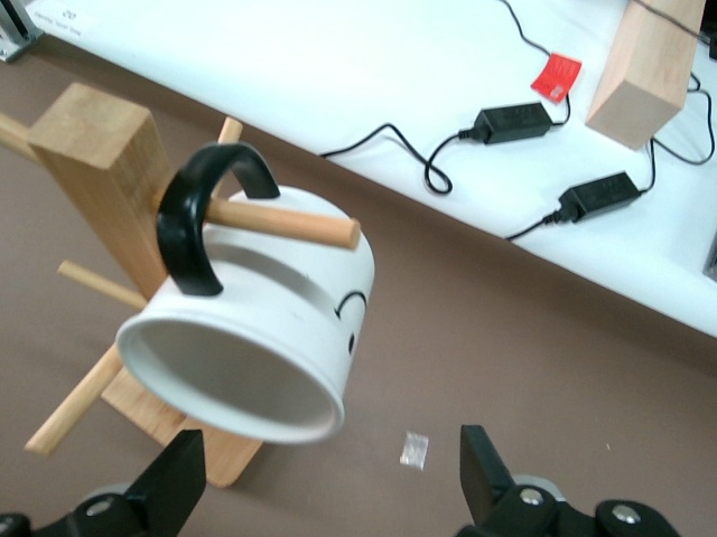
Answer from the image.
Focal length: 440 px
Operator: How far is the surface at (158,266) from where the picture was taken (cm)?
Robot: Around 17.3 cm
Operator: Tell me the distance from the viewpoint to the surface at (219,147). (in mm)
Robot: Around 154 mm
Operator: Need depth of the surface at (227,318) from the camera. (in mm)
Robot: Around 144 mm
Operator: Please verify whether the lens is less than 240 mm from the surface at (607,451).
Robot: No
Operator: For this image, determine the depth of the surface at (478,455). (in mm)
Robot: Around 126 mm
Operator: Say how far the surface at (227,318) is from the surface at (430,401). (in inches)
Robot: Around 13.6 in
